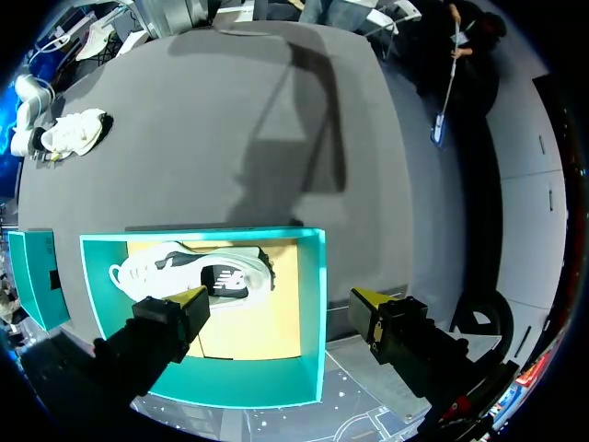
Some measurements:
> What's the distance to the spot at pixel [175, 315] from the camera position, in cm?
6.6 centimeters
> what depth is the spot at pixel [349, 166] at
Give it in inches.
14.7 inches
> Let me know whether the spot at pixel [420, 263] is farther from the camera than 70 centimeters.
No
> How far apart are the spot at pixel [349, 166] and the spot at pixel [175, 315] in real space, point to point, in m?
0.384 meters
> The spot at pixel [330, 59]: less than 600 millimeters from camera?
Yes
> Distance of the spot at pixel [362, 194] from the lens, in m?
0.377 meters
